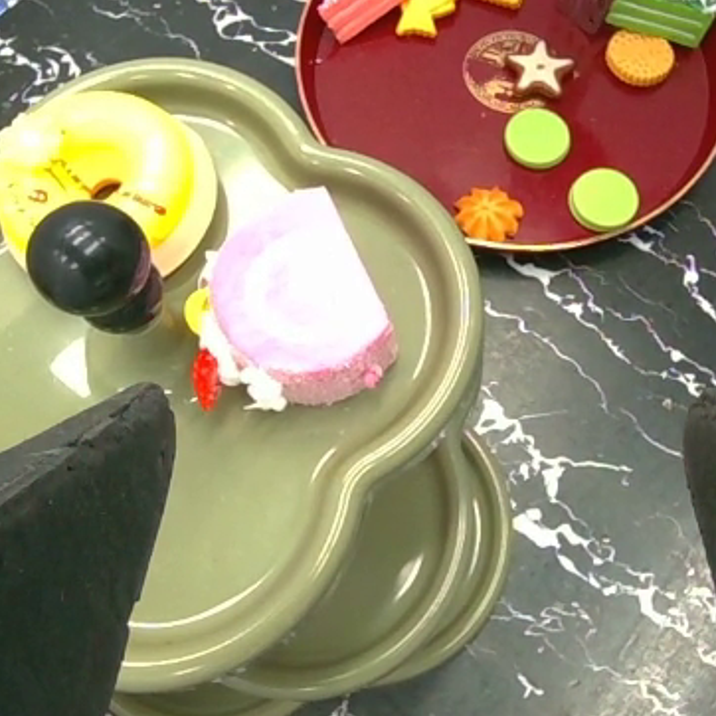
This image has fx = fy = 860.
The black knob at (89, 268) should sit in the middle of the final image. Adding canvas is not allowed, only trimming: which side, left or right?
Right
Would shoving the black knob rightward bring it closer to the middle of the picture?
Yes
